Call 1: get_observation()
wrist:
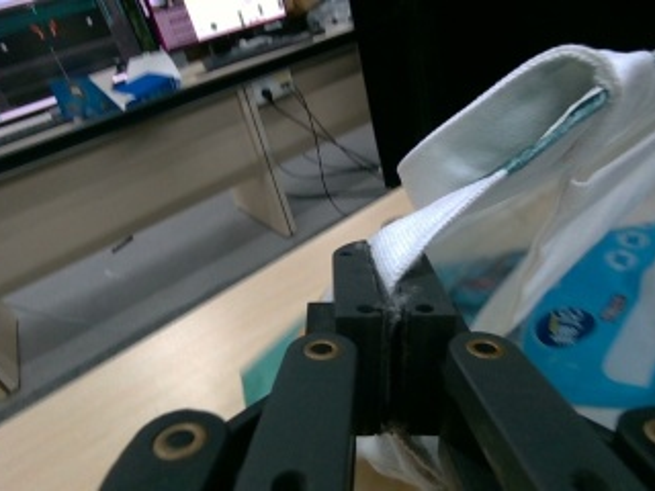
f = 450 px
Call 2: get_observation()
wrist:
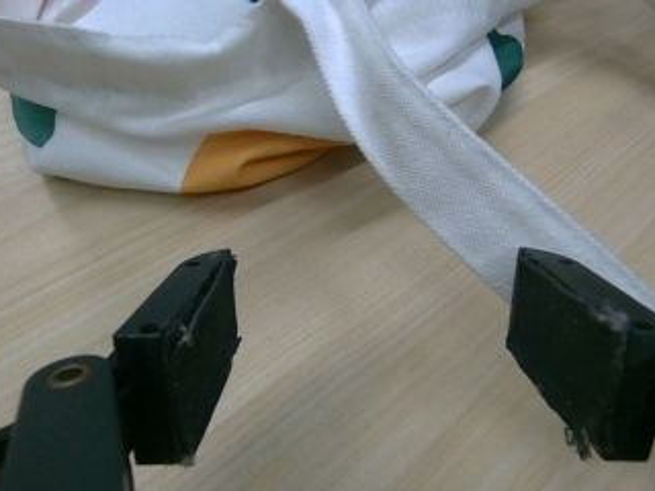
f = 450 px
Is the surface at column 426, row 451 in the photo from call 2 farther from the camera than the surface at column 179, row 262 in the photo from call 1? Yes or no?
No.
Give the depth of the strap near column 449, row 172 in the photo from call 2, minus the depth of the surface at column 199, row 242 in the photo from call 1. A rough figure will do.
-213 cm.
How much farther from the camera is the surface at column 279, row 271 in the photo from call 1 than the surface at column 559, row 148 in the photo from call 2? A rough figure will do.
40 cm.
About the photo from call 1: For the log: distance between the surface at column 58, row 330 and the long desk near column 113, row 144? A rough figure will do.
Approximately 89 cm.
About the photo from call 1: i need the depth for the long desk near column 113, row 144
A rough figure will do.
Approximately 147 cm.
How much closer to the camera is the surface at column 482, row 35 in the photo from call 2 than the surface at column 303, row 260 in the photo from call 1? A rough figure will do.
44 cm.
